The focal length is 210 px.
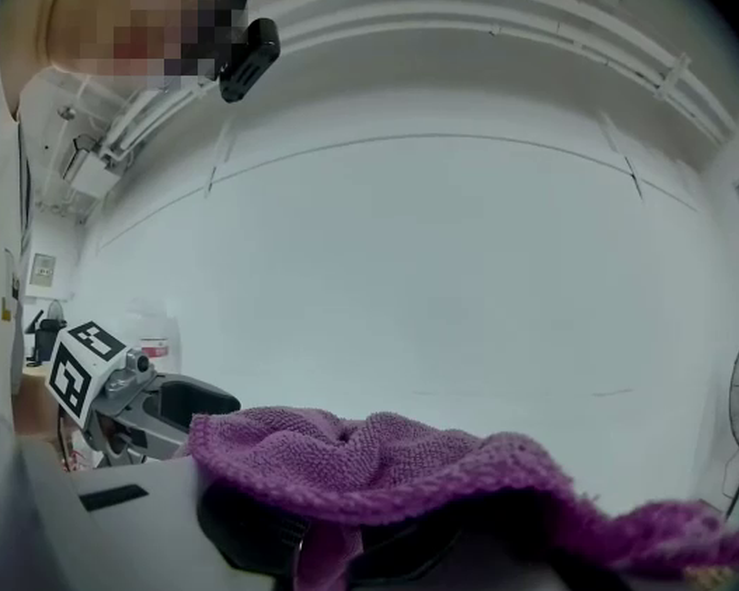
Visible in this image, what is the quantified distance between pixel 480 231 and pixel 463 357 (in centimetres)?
46.2

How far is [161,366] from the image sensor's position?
0.809m

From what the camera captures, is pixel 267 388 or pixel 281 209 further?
pixel 281 209

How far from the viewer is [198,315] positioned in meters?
0.920

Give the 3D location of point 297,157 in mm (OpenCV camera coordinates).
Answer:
(-353, -722, 971)

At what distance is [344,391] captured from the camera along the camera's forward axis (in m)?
0.723

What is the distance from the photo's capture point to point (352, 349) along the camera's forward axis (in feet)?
2.462

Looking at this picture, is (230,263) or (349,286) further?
(230,263)

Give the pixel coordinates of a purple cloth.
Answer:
[377, 471]

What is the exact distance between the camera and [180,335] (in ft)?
3.047

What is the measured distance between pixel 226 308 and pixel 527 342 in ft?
4.171

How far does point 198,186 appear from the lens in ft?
3.635

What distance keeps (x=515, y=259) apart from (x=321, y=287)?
28.89 inches

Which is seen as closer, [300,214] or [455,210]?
[455,210]

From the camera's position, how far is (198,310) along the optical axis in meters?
0.926

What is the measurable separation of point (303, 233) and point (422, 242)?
0.494m

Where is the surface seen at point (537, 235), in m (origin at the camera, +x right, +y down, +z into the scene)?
(0.643, -0.238, 0.702)

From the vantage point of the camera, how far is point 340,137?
0.944 meters
